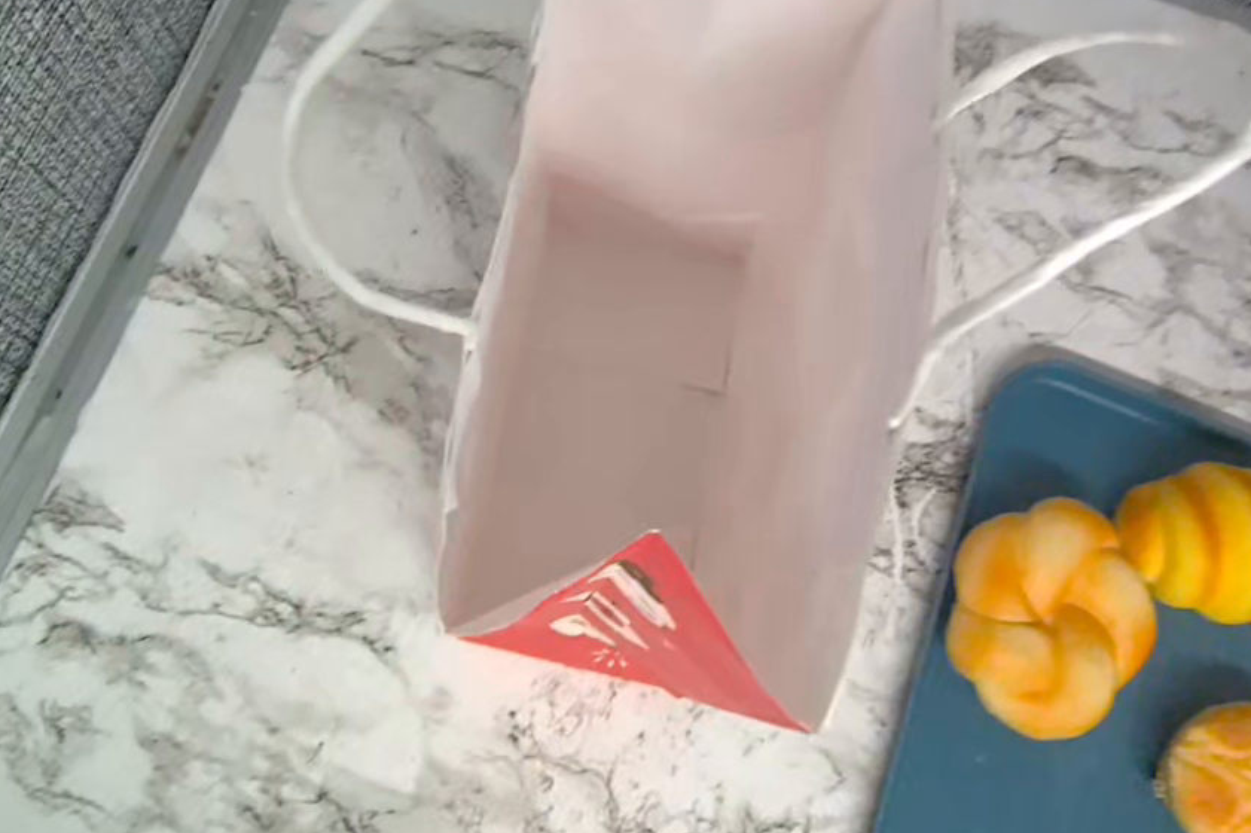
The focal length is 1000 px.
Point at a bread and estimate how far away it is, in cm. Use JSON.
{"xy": [1049, 626], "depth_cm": 43.9}
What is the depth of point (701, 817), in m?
0.45
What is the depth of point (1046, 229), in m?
0.53
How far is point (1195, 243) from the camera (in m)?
0.54
